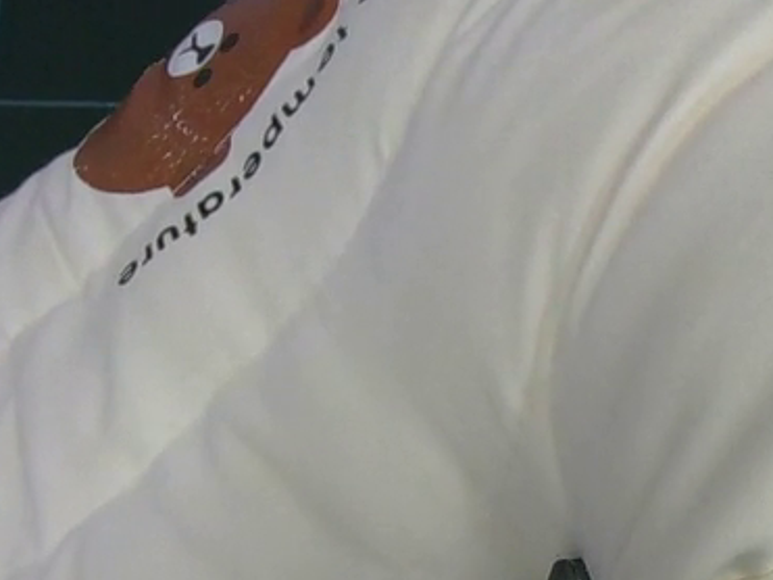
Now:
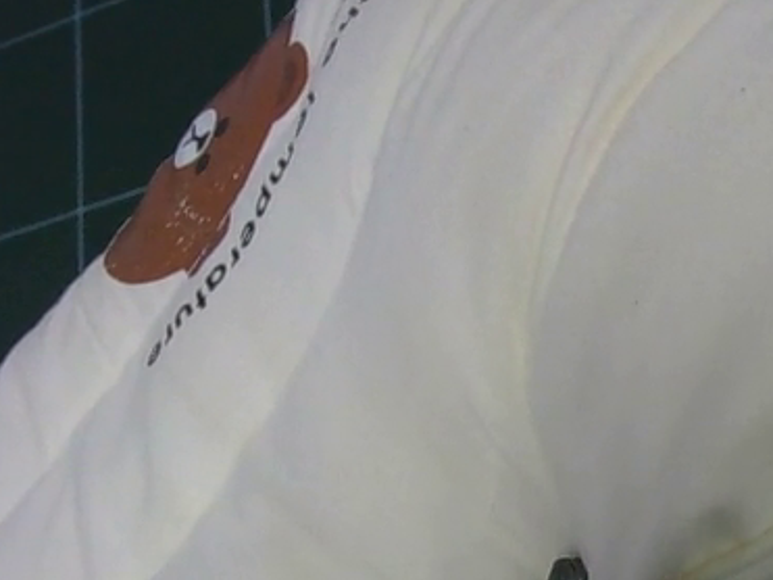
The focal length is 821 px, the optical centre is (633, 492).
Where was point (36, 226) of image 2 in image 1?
out of view
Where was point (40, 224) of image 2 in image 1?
out of view
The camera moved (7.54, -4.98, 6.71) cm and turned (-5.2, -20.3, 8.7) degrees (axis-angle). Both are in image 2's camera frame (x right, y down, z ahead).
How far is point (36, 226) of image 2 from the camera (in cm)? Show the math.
Same point in image 1: out of view, so can't triangulate
Depth ≈ 37.9 cm
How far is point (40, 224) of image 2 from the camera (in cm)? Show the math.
Same point in image 1: out of view, so can't triangulate
Depth ≈ 37.9 cm
